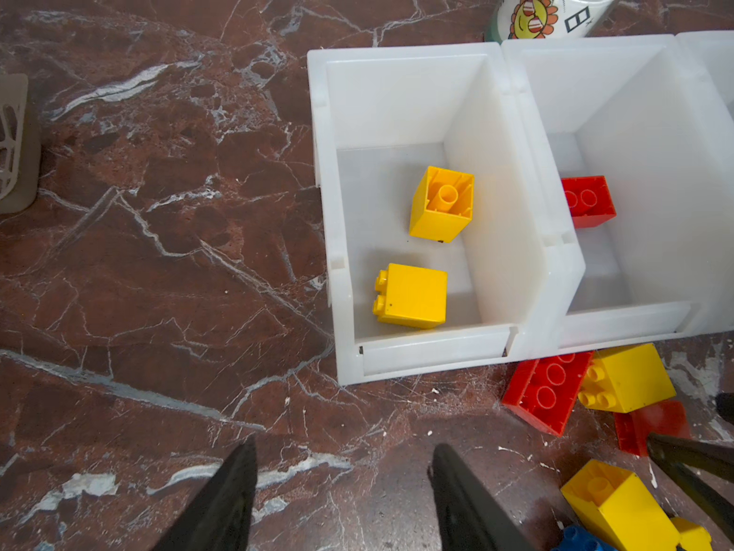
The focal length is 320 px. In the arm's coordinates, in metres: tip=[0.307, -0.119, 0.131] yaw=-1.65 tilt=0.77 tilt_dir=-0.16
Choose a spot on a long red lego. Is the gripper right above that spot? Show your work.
Long red lego: pixel (541, 393)
Spot straight below the gripper: (329, 419)
Error right in the picture ≈ 0.138 m
Error up in the picture ≈ 0.015 m
Picture right, in the arm's axes = (cos(yaw), sin(yaw)) = (cos(-1.65), sin(-1.65)) = (-0.079, -0.997)
Picture up, in the arm's axes = (-sin(yaw), cos(yaw)) = (0.997, -0.079)
Move = error right * picture right + error up * picture up = 0.138 * (-0.079, -0.997) + 0.015 * (0.997, -0.079) = (0.004, -0.139) m
Target = tip + move = (0.307, -0.119) + (0.004, -0.139) = (0.311, -0.258) m
Distance to move = sqrt(0.004^2 + (-0.139)^2) = 0.139 m
Lined up (within 0.02 m)? 0.139 >= 0.02, so no
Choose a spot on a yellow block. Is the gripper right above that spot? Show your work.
Yellow block: pixel (620, 513)
Spot straight below the gripper: (329, 419)
Error right in the picture ≈ 0.165 m
Error up in the picture ≈ -0.046 m
Picture right, in the arm's axes = (cos(yaw), sin(yaw)) = (cos(-1.65), sin(-1.65)) = (-0.079, -0.997)
Picture up, in the arm's axes = (-sin(yaw), cos(yaw)) = (0.997, -0.079)
Move = error right * picture right + error up * picture up = 0.165 * (-0.079, -0.997) + (-0.046) * (0.997, -0.079) = (-0.059, -0.161) m
Target = tip + move = (0.307, -0.119) + (-0.059, -0.161) = (0.248, -0.280) m
Distance to move = sqrt((-0.059)^2 + (-0.161)^2) = 0.171 m
Lined up (within 0.02 m)? 0.171 >= 0.02, so no
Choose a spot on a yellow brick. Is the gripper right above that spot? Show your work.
Yellow brick: pixel (695, 537)
Spot straight below the gripper: (329, 419)
Error right in the picture ≈ 0.225 m
Error up in the picture ≈ -0.064 m
Picture right, in the arm's axes = (cos(yaw), sin(yaw)) = (cos(-1.65), sin(-1.65)) = (-0.079, -0.997)
Picture up, in the arm's axes = (-sin(yaw), cos(yaw)) = (0.997, -0.079)
Move = error right * picture right + error up * picture up = 0.225 * (-0.079, -0.997) + (-0.064) * (0.997, -0.079) = (-0.082, -0.219) m
Target = tip + move = (0.307, -0.119) + (-0.082, -0.219) = (0.225, -0.338) m
Distance to move = sqrt((-0.082)^2 + (-0.219)^2) = 0.234 m
Lined up (within 0.02 m)? 0.234 >= 0.02, so no
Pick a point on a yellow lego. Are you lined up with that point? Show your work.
Yellow lego: pixel (444, 195)
Spot straight below the gripper: (329, 419)
Error right in the picture ≈ 0.077 m
Error up in the picture ≈ 0.135 m
Picture right, in the arm's axes = (cos(yaw), sin(yaw)) = (cos(-1.65), sin(-1.65)) = (-0.079, -0.997)
Picture up, in the arm's axes = (-sin(yaw), cos(yaw)) = (0.997, -0.079)
Move = error right * picture right + error up * picture up = 0.077 * (-0.079, -0.997) + 0.135 * (0.997, -0.079) = (0.129, -0.087) m
Target = tip + move = (0.307, -0.119) + (0.129, -0.087) = (0.436, -0.206) m
Distance to move = sqrt(0.129^2 + (-0.087)^2) = 0.156 m
Lined up (within 0.02 m)? 0.156 >= 0.02, so no
